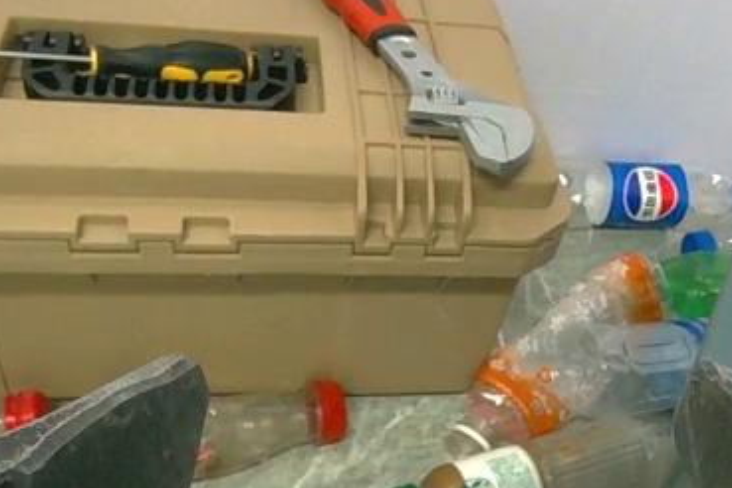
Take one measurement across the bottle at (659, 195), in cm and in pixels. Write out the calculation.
True size: about 5.6 cm
Edge pixels: (659, 163), (659, 227)
Size in pixels = 227 - 163 = 64 px
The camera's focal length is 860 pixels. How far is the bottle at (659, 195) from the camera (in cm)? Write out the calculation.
Distance from the camera = focal length * true size / size in pixels = 860 * 5.6 / 64 = 75.2 cm
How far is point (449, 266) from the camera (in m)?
0.472
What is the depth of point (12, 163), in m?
0.399
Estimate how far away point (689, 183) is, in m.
0.775
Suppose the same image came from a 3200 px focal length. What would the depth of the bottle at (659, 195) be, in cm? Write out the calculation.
Distance from the camera = focal length * true size / size in pixels = 3200 * 5.6 / 64 = 280.0 cm
